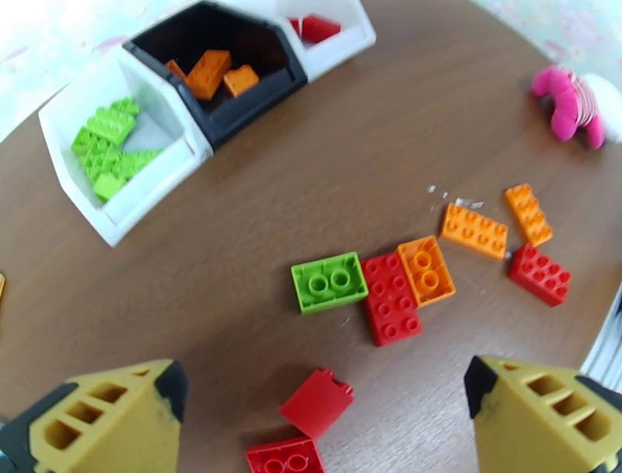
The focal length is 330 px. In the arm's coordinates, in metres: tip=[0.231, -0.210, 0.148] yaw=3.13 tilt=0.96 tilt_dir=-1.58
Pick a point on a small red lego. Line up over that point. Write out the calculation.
Small red lego: pixel (323, 397)
Going straight down, the gripper lands at: (319, 385)
Offset right in the image ≈ 0.002 m
Offset up in the image ≈ -0.008 m
Image right, in the arm's axes = (cos(yaw), sin(yaw)) = (cos(3.13), sin(3.13)) = (-1.000, 0.012)
Image up, in the arm's axes = (-sin(yaw), cos(yaw)) = (-0.012, -1.000)
Move = offset right × image right + offset up × image up = 0.002 × (-1.000, 0.012) + (-0.008) × (-0.012, -1.000) = (-0.002, 0.008) m
Goal = tip + move = (0.231, -0.210) + (-0.002, 0.008) = (0.229, -0.202) m
Length of the move = √((-0.002)² + 0.008²) = 0.008 m
Lined up before the move (within 0.02 m)? 0.008 < 0.02, so yes
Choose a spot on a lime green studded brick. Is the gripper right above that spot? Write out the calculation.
Lime green studded brick: pixel (113, 125)
Going straight down, the gripper lands at: (319, 385)
Offset right in the image ≈ -0.207 m
Offset up in the image ≈ 0.215 m
Image right, in the arm's axes = (cos(yaw), sin(yaw)) = (cos(3.13), sin(3.13)) = (-1.000, 0.012)
Image up, in the arm's axes = (-sin(yaw), cos(yaw)) = (-0.012, -1.000)
Move = offset right × image right + offset up × image up = -0.207 × (-1.000, 0.012) + 0.215 × (-0.012, -1.000) = (0.204, -0.217) m
Goal = tip + move = (0.231, -0.210) + (0.204, -0.217) = (0.435, -0.427) m
Length of the move = √(0.204² + (-0.217)²) = 0.298 m
Lined up (within 0.02 m)? 0.298 ≥ 0.02, so no
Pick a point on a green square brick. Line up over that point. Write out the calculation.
Green square brick: pixel (329, 283)
Going straight down, the gripper lands at: (319, 385)
Offset right in the image ≈ 0.007 m
Offset up in the image ≈ 0.073 m
Image right, in the arm's axes = (cos(yaw), sin(yaw)) = (cos(3.13), sin(3.13)) = (-1.000, 0.012)
Image up, in the arm's axes = (-sin(yaw), cos(yaw)) = (-0.012, -1.000)
Move = offset right × image right + offset up × image up = 0.007 × (-1.000, 0.012) + 0.073 × (-0.012, -1.000) = (-0.008, -0.073) m
Goal = tip + move = (0.231, -0.210) + (-0.008, -0.073) = (0.223, -0.283) m
Length of the move = √((-0.008)² + (-0.073)²) = 0.073 m
Lined up before the move (within 0.02 m)? 0.073 ≥ 0.02, so no
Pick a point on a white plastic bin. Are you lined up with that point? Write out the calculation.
White plastic bin: pixel (81, 104)
Going straight down, the gripper lands at: (319, 385)
Offset right in the image ≈ -0.260 m
Offset up in the image ≈ 0.241 m
Image right, in the arm's axes = (cos(yaw), sin(yaw)) = (cos(3.13), sin(3.13)) = (-1.000, 0.012)
Image up, in the arm's axes = (-sin(yaw), cos(yaw)) = (-0.012, -1.000)
Move = offset right × image right + offset up × image up = -0.260 × (-1.000, 0.012) + 0.241 × (-0.012, -1.000) = (0.257, -0.244) m
Goal = tip + move = (0.231, -0.210) + (0.257, -0.244) = (0.488, -0.454) m
Length of the move = √(0.257² + (-0.244)²) = 0.354 m
Lined up (within 0.02 m)? 0.354 ≥ 0.02, so no
